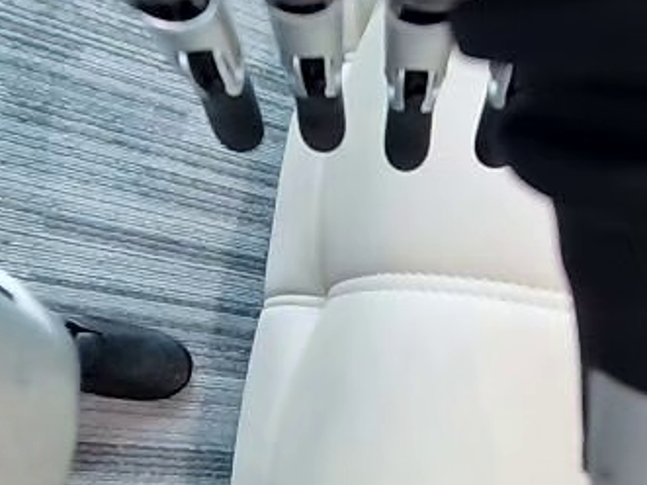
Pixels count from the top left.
[INFO] est. distance pixel (47,8) to pixel (262,223) (m): 0.27
[INFO] pixel (106,360) z-depth (m): 0.50
[INFO] pixel (329,32) behind pixel (646,460) (depth) (m): 0.08
[INFO] pixel (53,175) depth estimate (m): 0.57
[INFO] true distance pixel (579,36) to pixel (53,175) (m): 0.58
[INFO] spatial distance pixel (329,32) to pixel (646,460) (m): 0.11
